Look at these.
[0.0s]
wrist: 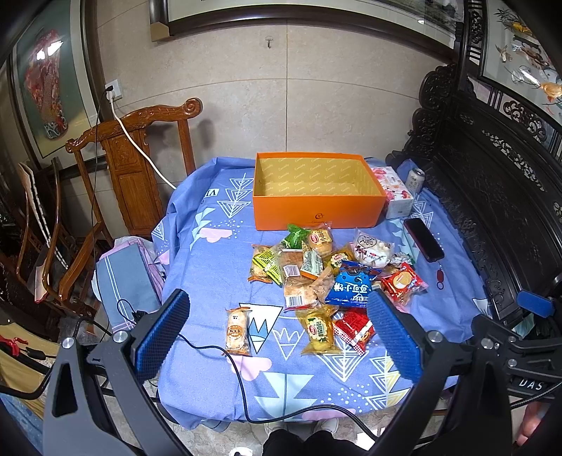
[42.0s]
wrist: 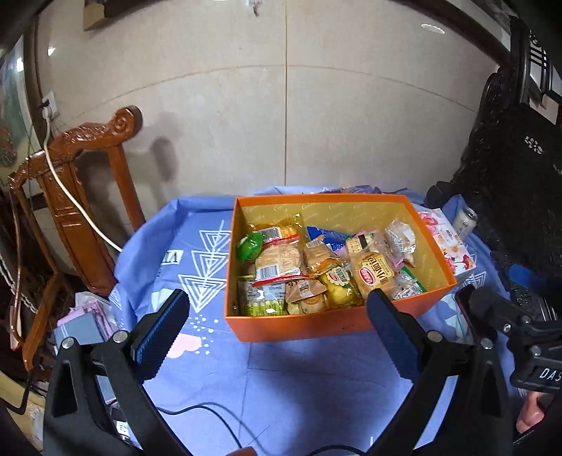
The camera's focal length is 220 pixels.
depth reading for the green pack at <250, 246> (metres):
0.342
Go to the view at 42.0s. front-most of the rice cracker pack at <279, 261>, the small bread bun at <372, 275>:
small bread bun
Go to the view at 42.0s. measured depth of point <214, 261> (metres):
0.418
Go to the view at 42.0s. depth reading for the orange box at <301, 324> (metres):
0.249
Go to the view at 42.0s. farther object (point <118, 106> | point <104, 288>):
point <104, 288>
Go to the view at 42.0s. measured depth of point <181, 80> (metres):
0.330
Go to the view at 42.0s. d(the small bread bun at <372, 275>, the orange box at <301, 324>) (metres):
0.119
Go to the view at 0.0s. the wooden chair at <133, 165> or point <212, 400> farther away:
wooden chair at <133, 165>
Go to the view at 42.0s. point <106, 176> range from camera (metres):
0.472
